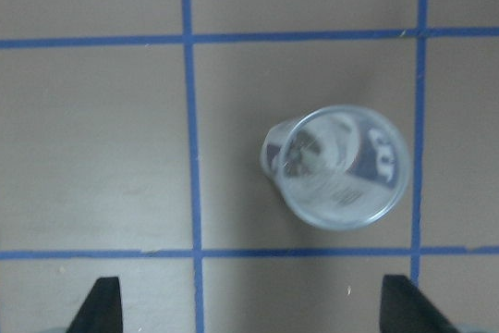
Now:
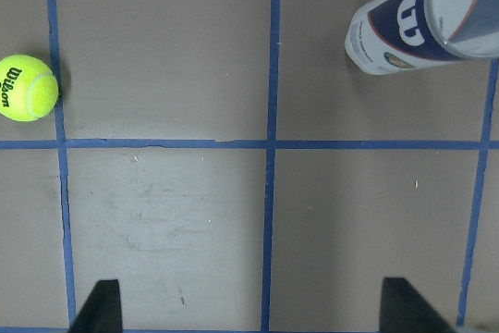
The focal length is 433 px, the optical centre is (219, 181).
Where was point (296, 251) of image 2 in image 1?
out of view
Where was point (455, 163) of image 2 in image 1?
[386, 269]
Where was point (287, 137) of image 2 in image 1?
[213, 246]
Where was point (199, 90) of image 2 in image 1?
[122, 202]
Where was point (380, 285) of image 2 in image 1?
out of view
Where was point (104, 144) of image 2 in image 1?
[31, 256]
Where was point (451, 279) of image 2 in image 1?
out of view
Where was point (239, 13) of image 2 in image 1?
[159, 128]
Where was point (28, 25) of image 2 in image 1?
out of view
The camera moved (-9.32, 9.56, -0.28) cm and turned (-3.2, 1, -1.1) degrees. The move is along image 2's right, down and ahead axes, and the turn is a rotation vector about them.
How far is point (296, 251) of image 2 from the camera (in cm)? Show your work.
In image 1: out of view, so can't triangulate
Estimated depth ≈ 51.4 cm
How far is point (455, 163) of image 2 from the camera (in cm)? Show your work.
In image 1: (386, 269)
Lens distortion: small
Corrected for the turn = (386, 269) rotated by (3.2, -1, 1.1) degrees = (374, 247)
Parallax in y = 247 - 163 = 84 px
Pixels from centre = 247 - 181 = 66 px
Depth = (focal length × move down - pixels from centre × move ahead) / parallax = (433 × 9.56 - 66 × (-0.28)) / 84 = (4139.48 - (-18.48)) / 84 = 4157.96 / 84 = 49.5 cm
